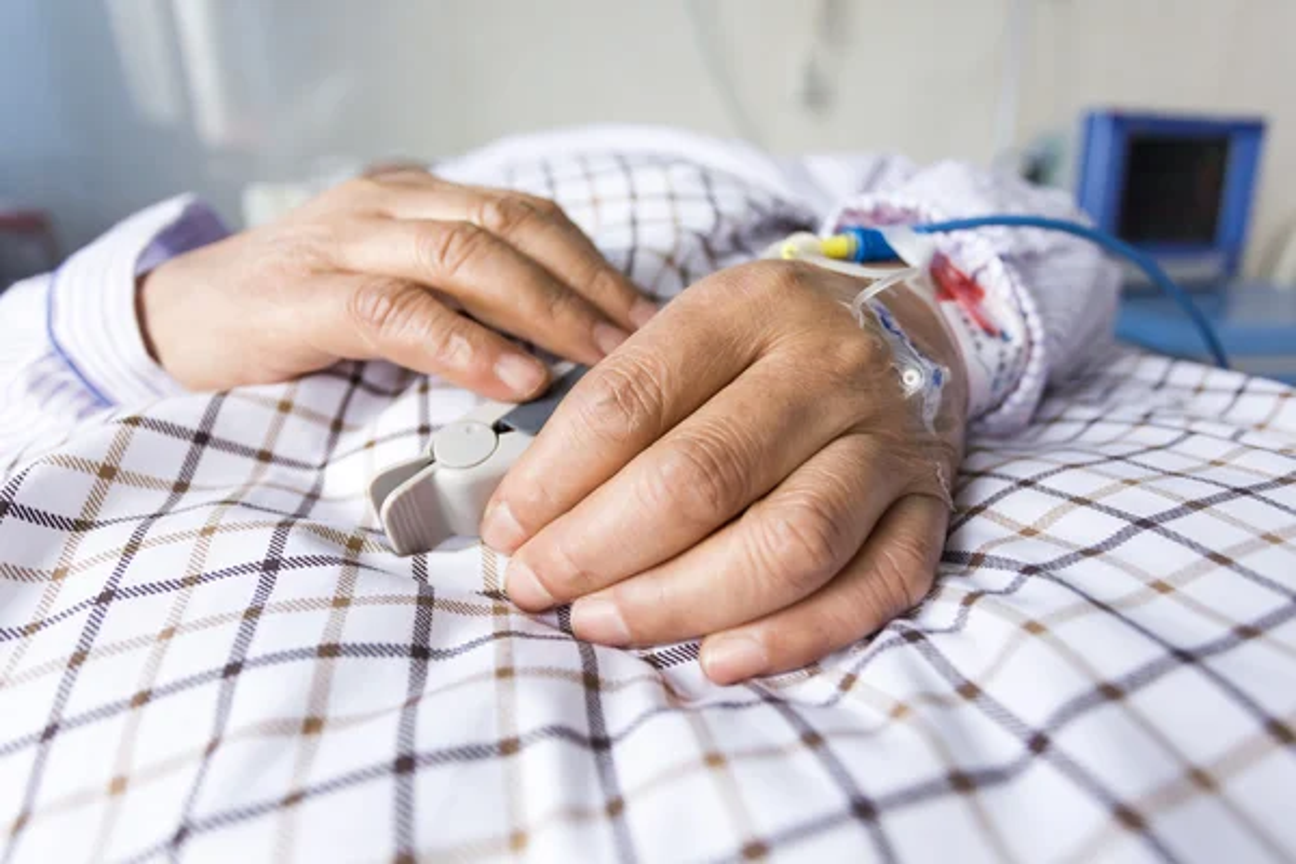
<question>Assess if the white sleeve at x=1011, y=281 is at a larger distance from the camera than the pulse oximeter probe.</question>
<answer>yes</answer>
<question>In terms of depth, which comes first from the camera: pixel x=111, y=344 or pixel x=240, y=469?</question>
<answer>pixel x=240, y=469</answer>
<question>Give me the direct distance from pixel x=504, y=363 to the medical tape on hand at x=906, y=359. (Unit: metres) Just the number.</question>
<answer>0.122</answer>
<question>distance from camera to pixel x=1232, y=681 in metres? Just the number.</question>
<answer>0.187</answer>
